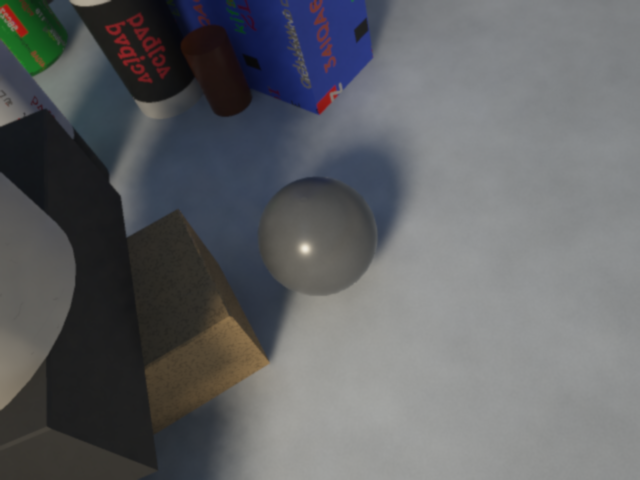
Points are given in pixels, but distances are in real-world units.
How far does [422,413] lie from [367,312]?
53mm

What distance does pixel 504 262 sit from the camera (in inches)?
9.73

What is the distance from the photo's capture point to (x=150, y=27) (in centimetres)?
31.3

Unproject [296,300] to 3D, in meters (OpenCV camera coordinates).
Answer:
(-0.012, 0.031, 0.260)

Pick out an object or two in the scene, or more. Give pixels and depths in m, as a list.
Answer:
- ball (317, 236): 0.215 m

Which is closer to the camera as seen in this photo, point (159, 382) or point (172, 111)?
point (159, 382)

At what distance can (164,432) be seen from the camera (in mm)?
236

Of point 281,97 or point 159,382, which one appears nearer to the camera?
point 159,382

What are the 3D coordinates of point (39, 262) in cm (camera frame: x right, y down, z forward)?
(-7.5, 0.6, 13.6)

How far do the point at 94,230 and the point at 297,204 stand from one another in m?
0.08

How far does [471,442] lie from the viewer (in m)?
0.21

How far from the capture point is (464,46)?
339 mm

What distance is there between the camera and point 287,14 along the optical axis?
0.898 feet

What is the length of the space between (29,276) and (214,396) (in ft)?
0.42

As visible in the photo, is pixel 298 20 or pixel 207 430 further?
pixel 298 20

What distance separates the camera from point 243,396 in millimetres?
238

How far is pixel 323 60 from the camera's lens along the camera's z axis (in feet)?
1.02

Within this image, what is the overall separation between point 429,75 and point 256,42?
0.11m
